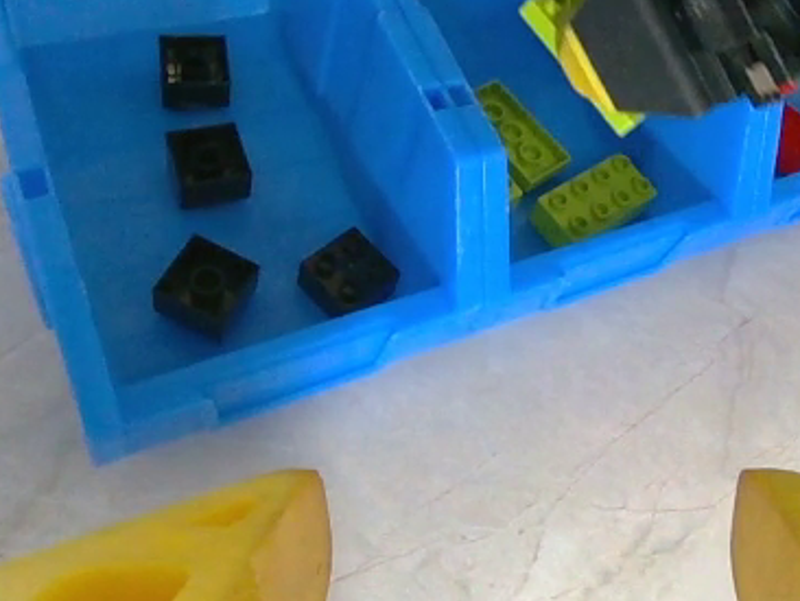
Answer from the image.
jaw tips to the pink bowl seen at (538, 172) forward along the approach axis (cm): Pink bowl not visible
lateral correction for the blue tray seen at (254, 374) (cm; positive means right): -10
